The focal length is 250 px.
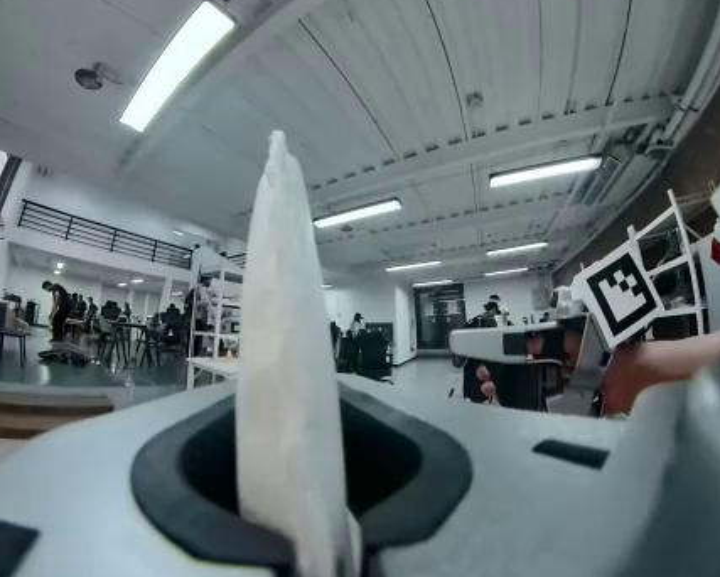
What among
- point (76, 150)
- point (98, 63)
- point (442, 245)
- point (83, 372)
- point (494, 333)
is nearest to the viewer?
point (494, 333)

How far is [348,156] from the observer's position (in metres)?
2.40

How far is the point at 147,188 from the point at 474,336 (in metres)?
3.46

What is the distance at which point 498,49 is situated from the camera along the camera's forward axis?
4.207ft

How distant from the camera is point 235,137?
1868 mm

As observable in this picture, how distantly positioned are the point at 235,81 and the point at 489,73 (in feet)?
6.23

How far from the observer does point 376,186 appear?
2.71 m

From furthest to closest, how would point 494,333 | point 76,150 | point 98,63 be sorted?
1. point 76,150
2. point 98,63
3. point 494,333

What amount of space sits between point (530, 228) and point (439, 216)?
7.227 feet

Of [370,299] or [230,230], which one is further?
[370,299]

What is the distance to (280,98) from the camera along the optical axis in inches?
61.00

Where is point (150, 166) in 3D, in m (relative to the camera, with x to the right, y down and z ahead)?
(-2.239, -1.323, 1.967)

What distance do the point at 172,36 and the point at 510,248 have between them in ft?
19.68

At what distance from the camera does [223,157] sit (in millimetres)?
2115

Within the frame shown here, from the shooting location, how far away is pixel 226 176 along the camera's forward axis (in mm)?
2443

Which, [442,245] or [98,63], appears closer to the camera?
[98,63]

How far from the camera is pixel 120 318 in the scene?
2.93m

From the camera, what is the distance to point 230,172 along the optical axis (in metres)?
2.40

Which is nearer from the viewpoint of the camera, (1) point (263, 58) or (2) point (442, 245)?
(1) point (263, 58)

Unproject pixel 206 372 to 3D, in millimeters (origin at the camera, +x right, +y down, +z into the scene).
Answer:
(-1792, 1078, 2683)

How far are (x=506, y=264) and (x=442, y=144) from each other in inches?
157.69

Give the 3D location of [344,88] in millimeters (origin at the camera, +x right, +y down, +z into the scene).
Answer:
(-40, -1466, 1563)

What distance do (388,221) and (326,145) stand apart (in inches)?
85.38
